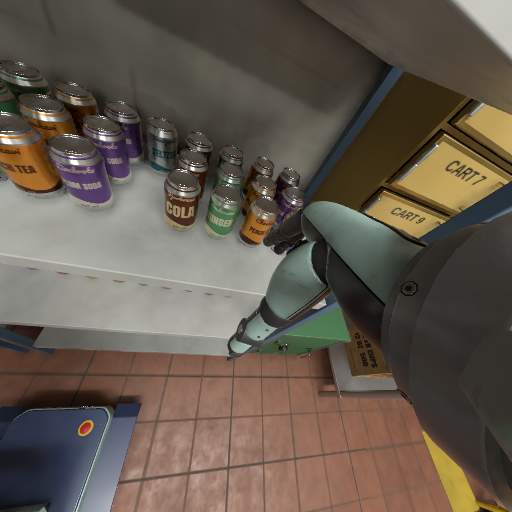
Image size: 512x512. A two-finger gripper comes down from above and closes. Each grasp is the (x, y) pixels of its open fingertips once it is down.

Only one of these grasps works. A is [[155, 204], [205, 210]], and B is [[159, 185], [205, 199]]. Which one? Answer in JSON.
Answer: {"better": "B", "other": "misses"}

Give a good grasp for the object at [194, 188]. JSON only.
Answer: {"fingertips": [[158, 188], [205, 197]]}

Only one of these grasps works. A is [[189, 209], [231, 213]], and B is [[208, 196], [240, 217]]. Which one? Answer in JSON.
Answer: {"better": "B", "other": "finger_hits_object"}

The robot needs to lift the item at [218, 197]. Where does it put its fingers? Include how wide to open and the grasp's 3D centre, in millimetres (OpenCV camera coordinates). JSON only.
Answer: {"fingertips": [[204, 198], [244, 212]], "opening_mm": 86, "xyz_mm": [-65, -107, 387]}

